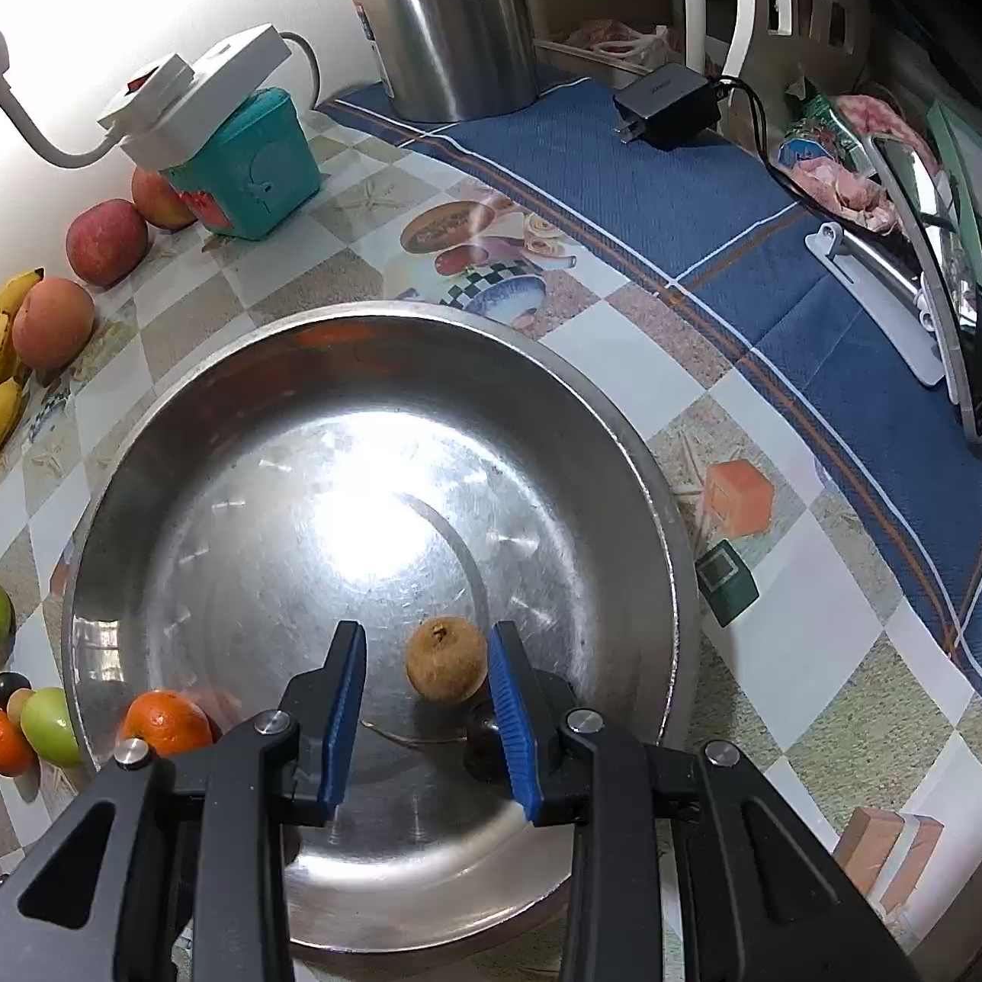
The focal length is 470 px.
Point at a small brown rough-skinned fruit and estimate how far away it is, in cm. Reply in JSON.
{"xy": [447, 649], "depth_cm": 13.0}
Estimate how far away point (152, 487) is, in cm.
18.3
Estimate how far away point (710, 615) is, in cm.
13.3
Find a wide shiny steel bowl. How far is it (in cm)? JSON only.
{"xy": [393, 463], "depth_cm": 17.7}
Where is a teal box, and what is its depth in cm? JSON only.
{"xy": [253, 171], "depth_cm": 20.8}
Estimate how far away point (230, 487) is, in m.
0.19
